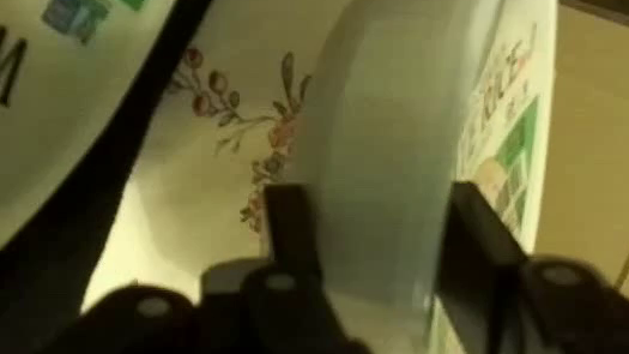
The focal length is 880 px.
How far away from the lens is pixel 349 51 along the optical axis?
0.17 metres

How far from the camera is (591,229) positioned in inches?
55.56

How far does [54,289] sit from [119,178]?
0.087 feet

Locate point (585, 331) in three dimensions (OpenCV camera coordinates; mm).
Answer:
(33, 19, 113)

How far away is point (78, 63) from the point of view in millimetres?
143

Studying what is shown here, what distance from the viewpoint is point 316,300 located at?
12.3 cm

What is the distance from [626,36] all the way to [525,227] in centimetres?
123.1

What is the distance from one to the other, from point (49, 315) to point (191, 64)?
0.06 metres

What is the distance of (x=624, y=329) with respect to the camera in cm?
11.6

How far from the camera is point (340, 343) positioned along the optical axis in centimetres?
10.6

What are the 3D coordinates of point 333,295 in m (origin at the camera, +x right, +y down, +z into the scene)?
(0.003, 0.021, 0.162)

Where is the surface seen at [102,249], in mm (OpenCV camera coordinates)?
(-46, 15, 186)

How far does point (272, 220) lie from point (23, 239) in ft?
0.16

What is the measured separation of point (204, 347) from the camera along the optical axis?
0.391ft

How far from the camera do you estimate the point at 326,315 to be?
11.9 cm

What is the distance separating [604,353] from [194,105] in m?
0.11

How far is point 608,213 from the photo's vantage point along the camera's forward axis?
139.5 centimetres
